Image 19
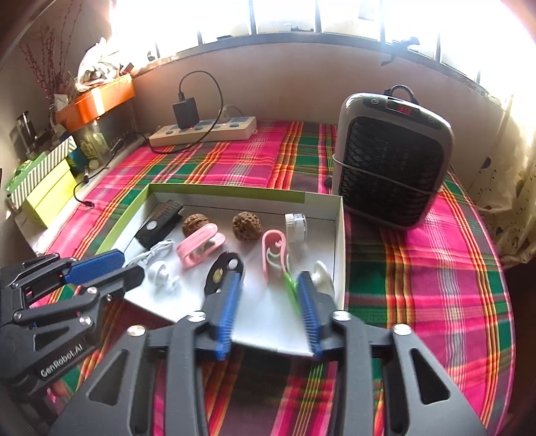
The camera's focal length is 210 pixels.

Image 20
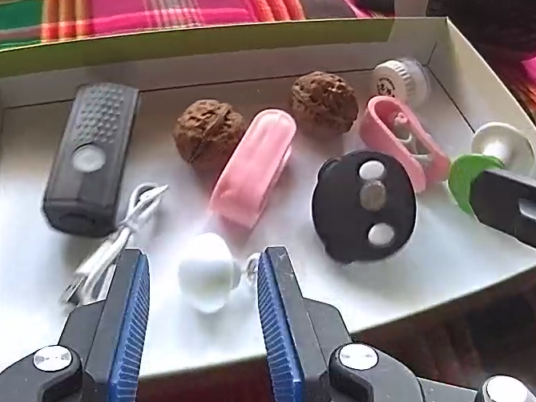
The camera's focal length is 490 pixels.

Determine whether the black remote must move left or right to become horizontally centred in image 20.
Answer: right
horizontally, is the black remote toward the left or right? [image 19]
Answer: left
